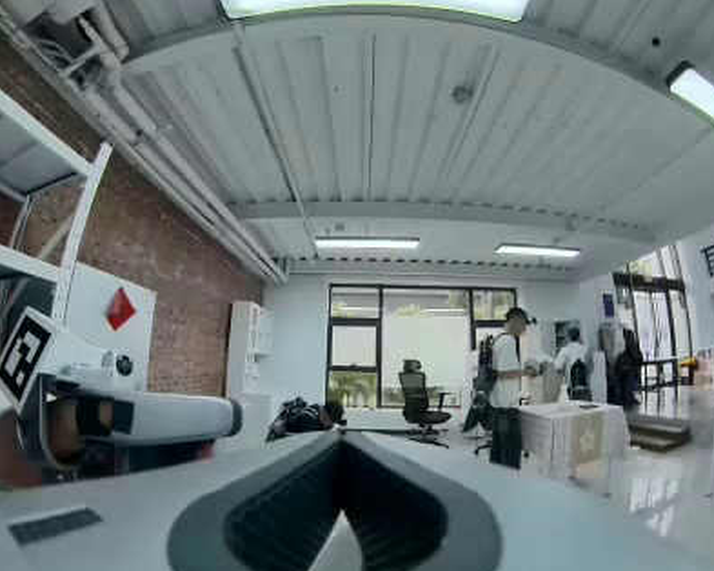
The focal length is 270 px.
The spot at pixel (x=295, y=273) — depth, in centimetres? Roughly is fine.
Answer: It's roughly 423 centimeters from the lens.
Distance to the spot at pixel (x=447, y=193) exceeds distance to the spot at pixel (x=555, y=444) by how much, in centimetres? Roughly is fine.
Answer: Roughly 106 centimeters.
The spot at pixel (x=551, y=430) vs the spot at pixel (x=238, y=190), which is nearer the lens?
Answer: The spot at pixel (x=551, y=430) is the nearer one.
